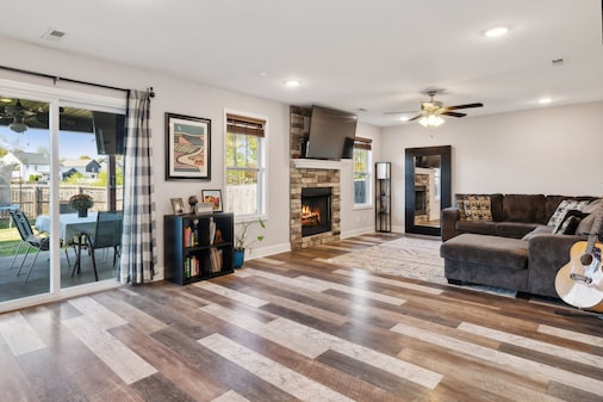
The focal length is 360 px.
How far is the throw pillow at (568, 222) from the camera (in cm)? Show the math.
Opposite edges: (554, 233), (587, 214)
Physical size ≈ 40.1 cm
Apparent size = √((587 − 554)² + (233 − 214)²) = 38 px
Depth = focal length × physical size / apparent size = 360 × 40.1 / 38 = 379.9 cm
